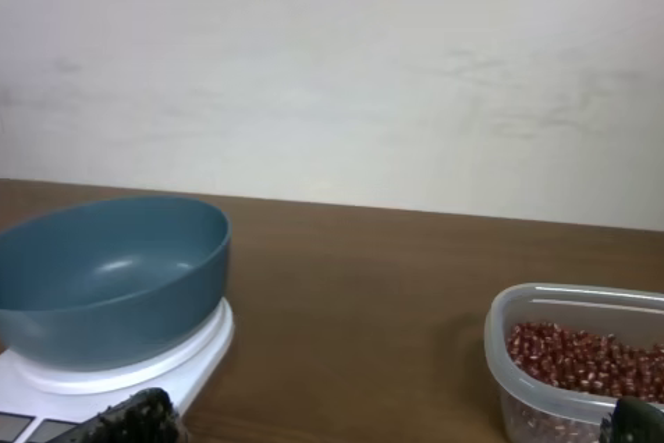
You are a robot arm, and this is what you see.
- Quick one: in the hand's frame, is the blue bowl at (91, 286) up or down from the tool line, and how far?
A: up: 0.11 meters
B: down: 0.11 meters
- B: down: 0.11 meters
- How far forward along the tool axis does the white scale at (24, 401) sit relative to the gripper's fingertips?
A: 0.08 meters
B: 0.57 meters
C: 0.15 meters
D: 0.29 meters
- C: 0.15 meters
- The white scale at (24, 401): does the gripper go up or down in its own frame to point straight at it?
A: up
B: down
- B: down
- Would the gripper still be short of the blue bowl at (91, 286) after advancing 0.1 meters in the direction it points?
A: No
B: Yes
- B: Yes
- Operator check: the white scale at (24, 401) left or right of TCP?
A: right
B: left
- B: left
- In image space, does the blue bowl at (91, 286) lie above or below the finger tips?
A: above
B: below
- A: above
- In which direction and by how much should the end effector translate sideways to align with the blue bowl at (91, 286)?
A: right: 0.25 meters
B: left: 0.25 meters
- B: left: 0.25 meters
